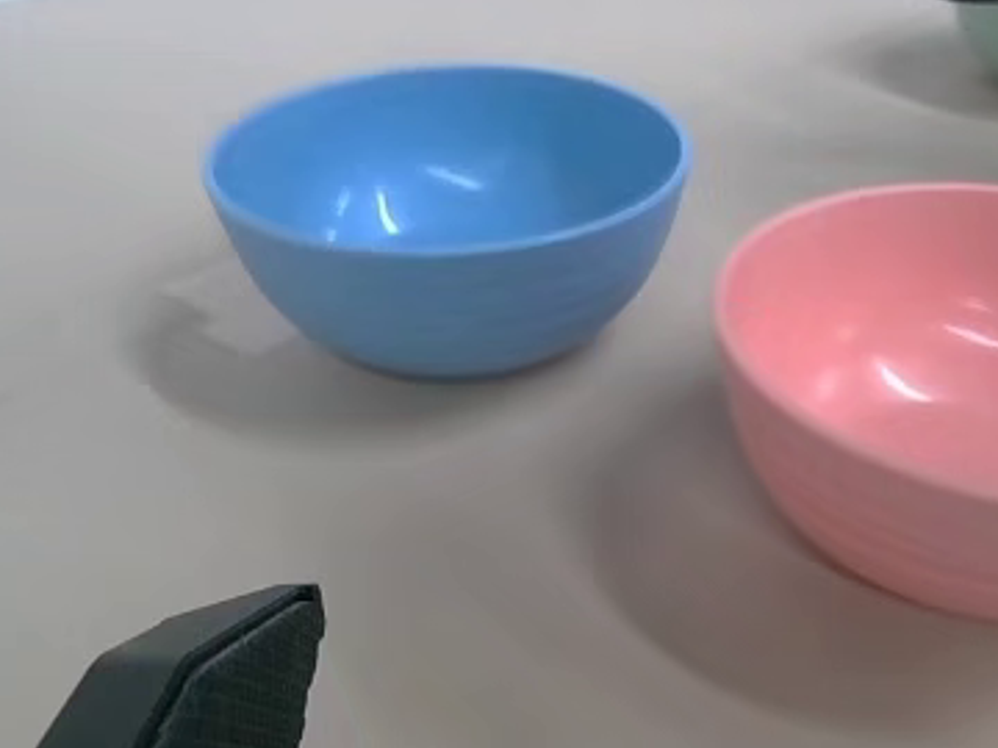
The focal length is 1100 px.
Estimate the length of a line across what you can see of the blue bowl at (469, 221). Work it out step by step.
True size ~ 11.2 cm
Endpoints: (223, 221), (672, 221)
Size in pixels = 672 - 223 = 449 px
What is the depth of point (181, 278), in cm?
35.8
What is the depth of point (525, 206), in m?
0.348
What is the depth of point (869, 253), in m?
0.283
